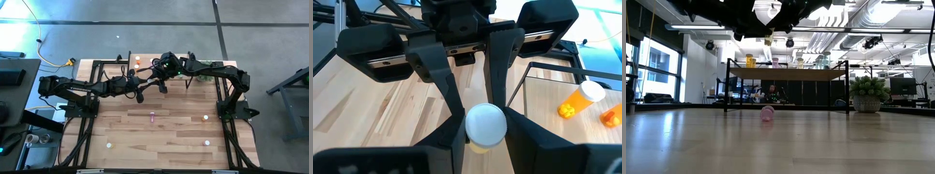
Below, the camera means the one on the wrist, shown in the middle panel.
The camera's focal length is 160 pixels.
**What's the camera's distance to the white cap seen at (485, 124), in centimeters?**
9 cm.

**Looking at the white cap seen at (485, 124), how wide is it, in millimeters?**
24 mm.

